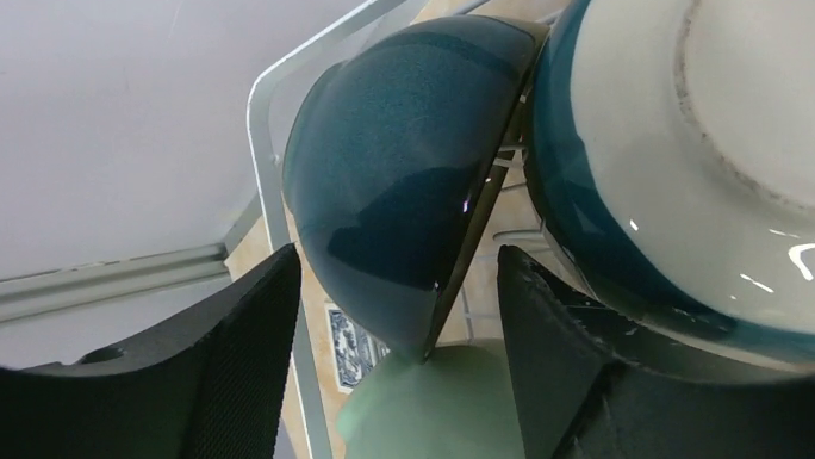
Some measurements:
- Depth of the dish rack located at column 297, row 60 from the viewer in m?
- 0.200m
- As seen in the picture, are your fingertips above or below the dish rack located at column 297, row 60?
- Below
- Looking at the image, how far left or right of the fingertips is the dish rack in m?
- Left by 0.040m
